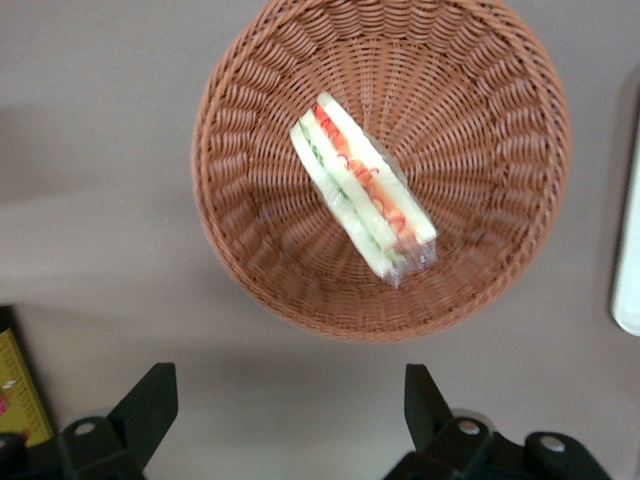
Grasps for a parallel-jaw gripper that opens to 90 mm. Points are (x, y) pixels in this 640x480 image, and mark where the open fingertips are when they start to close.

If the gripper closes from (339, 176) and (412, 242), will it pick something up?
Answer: No

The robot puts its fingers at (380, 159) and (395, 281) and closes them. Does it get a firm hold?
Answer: No

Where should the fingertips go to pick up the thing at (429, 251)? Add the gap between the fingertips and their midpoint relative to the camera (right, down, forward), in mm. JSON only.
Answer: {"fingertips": [[344, 247], [410, 170]], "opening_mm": 69, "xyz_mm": [37, -24, 267]}

